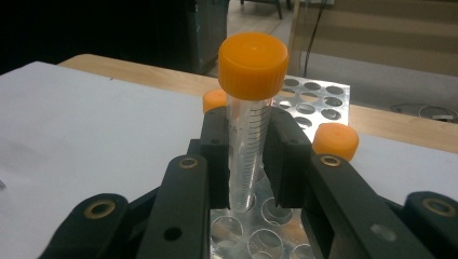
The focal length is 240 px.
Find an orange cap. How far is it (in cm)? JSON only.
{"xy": [253, 52], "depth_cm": 6.0}
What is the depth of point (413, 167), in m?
0.267
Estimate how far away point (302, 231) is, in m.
0.134
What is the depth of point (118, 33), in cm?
127.8
